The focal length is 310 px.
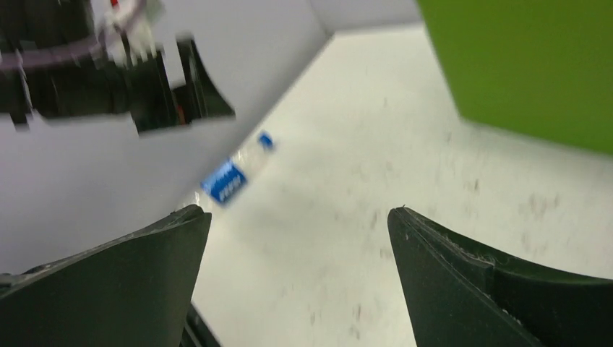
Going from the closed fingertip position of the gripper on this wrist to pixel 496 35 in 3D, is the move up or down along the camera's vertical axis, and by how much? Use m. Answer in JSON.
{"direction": "up", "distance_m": 0.151}

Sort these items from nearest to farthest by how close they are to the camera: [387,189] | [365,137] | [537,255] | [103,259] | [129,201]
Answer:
1. [103,259]
2. [537,255]
3. [387,189]
4. [365,137]
5. [129,201]

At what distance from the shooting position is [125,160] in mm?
640

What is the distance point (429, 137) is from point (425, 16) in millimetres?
180

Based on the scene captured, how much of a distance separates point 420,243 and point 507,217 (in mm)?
294

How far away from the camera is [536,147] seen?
0.371 metres

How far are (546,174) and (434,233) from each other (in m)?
0.333

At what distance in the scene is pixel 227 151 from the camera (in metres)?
0.785

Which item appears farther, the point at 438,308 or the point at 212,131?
the point at 212,131

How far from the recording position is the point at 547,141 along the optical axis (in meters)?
0.363

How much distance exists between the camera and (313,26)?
0.866m

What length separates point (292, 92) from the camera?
78.9 centimetres

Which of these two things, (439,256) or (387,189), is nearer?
(439,256)

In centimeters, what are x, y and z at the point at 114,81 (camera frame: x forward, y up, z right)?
(32.8, 9.7, -20.0)

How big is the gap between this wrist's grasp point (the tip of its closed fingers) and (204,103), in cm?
27.1

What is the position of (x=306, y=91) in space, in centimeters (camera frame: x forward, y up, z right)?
(75.3, 19.6, 0.6)

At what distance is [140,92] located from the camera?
0.351m

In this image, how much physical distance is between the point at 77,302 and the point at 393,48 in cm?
71.5

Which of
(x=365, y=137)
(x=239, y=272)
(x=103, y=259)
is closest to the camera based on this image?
(x=103, y=259)

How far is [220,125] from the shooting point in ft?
2.488

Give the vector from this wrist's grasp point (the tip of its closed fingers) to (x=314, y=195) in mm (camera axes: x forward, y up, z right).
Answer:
(372, -19, 19)

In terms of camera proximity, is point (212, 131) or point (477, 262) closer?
point (477, 262)

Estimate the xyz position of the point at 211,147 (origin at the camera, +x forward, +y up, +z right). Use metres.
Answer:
(0.754, 0.062, -0.223)

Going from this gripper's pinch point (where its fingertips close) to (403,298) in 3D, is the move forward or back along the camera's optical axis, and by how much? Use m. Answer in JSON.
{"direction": "forward", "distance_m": 0.197}

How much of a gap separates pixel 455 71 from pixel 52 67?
0.425m

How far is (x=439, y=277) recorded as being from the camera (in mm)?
96

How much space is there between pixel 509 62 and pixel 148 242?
361 mm
